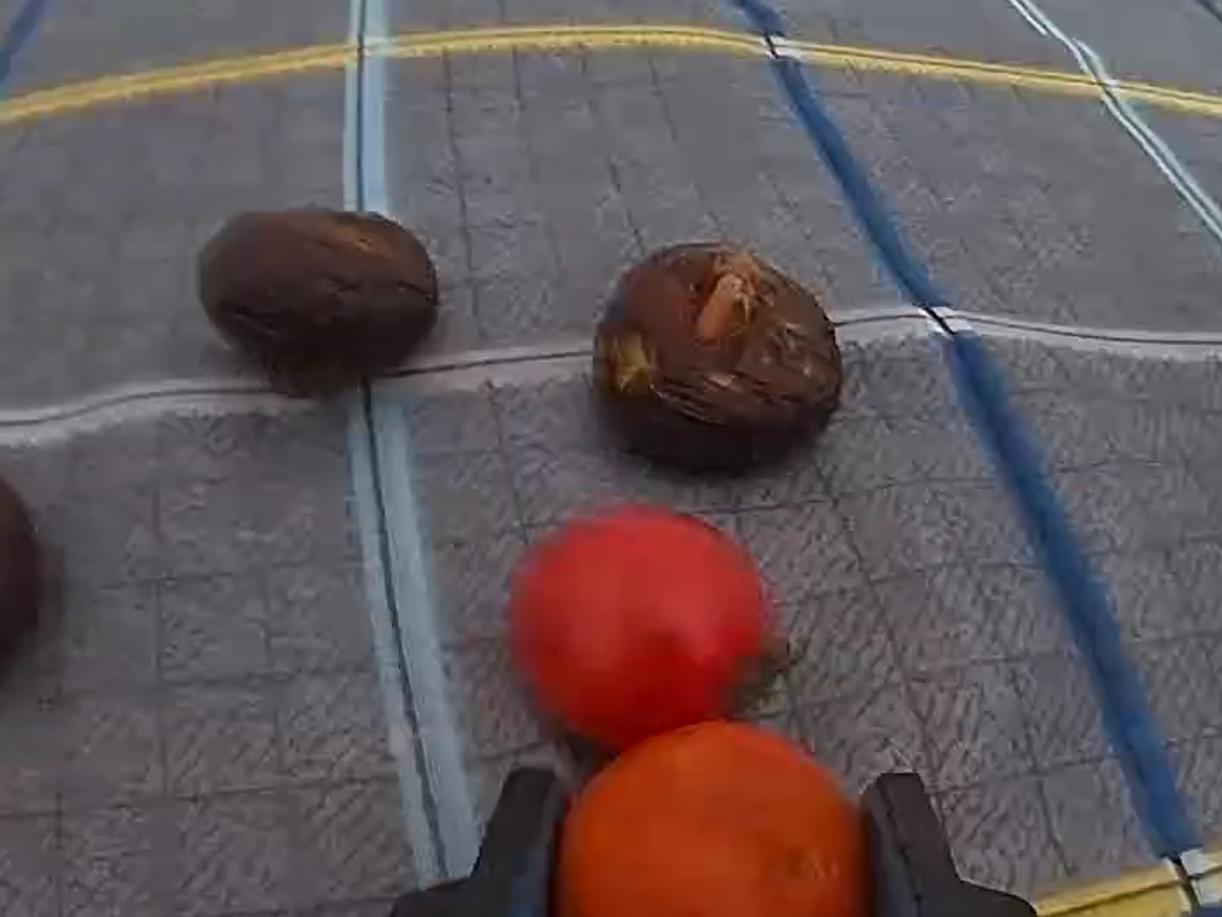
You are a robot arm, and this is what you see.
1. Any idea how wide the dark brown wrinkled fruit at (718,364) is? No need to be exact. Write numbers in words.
Four centimetres.
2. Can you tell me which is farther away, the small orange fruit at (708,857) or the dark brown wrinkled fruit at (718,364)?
The dark brown wrinkled fruit.
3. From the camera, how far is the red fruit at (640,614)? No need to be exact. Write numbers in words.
Twelve centimetres.
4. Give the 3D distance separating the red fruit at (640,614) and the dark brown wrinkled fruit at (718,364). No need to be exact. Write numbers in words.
Five centimetres.
